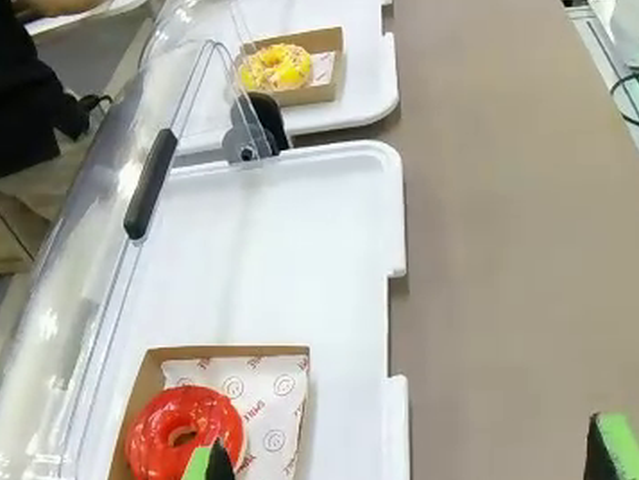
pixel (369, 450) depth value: 0.443 metres
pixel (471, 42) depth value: 0.793 metres
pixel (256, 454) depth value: 0.463 metres
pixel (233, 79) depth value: 0.593 metres
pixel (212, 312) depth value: 0.567 metres
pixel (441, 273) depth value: 0.549 metres
